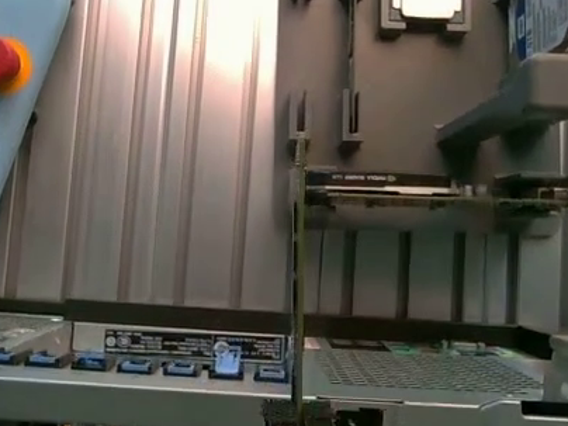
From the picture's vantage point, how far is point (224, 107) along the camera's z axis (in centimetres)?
40.1

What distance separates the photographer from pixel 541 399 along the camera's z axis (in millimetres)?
248

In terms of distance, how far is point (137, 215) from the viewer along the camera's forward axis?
39.3cm

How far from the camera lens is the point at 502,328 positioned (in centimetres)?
38.4

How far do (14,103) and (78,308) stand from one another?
0.468ft

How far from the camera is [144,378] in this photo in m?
0.235

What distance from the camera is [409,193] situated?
0.322m

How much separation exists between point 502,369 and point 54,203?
0.311 meters

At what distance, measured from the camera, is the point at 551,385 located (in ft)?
0.891

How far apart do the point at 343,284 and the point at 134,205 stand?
0.525ft

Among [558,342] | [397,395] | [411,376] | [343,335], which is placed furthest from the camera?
[343,335]

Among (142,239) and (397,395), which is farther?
(142,239)

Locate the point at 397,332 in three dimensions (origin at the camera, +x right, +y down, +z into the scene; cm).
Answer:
(7.8, 8.2, 38.3)

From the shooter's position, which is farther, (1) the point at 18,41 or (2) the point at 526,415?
(1) the point at 18,41

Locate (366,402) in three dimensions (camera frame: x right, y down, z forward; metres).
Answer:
(0.034, 0.078, 0.228)

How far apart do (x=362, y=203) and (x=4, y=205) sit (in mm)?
252

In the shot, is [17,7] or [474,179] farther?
[474,179]

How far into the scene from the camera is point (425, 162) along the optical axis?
1.306ft

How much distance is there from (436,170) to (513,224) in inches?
2.71

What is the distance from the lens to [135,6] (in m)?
0.404

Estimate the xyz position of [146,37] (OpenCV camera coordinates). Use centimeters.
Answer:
(-10.1, -12.9, 40.3)

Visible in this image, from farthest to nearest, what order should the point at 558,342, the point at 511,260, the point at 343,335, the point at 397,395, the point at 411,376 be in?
the point at 511,260
the point at 343,335
the point at 558,342
the point at 411,376
the point at 397,395
